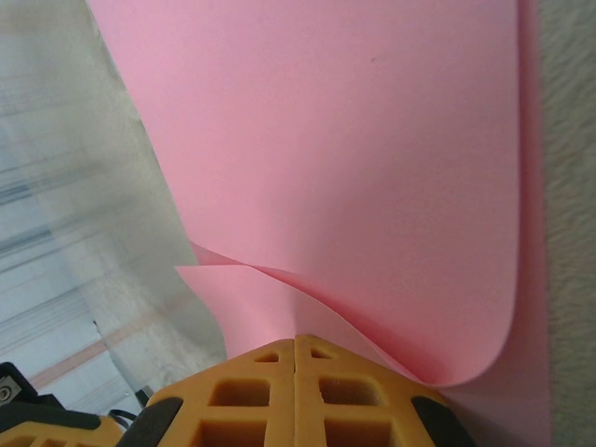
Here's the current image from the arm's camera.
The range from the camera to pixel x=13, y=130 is 0.357 m.
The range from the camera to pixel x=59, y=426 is 0.120 m.
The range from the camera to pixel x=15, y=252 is 0.535 m.
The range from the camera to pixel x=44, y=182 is 0.355 m.
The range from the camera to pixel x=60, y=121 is 0.192 m.
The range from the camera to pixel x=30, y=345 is 0.575 m.
